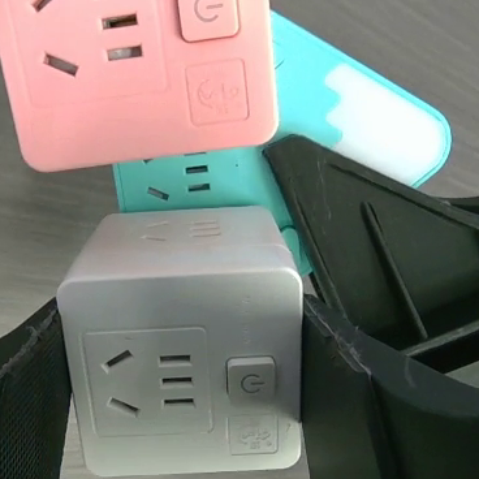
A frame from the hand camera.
1. Down or up in the picture: which way must the plug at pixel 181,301 go to end up at the pink socket cube at pixel 132,37?
up
2. Can you confirm whether the plug is wider than 0.088 m? Return a boolean.
false
